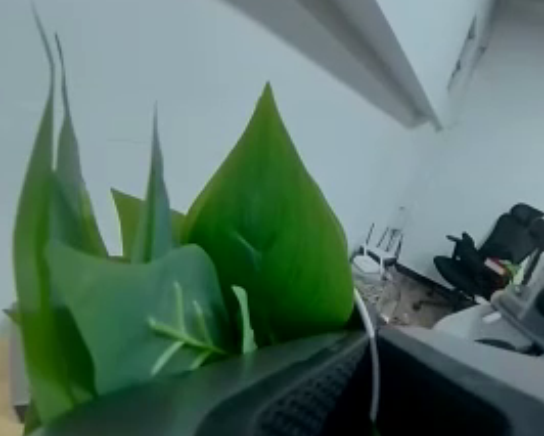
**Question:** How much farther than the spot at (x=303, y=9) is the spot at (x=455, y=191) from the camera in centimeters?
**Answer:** 184.1 centimeters

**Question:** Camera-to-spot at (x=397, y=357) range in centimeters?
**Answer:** 9.1 centimeters

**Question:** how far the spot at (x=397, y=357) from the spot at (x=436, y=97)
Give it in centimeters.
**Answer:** 189.2 centimeters

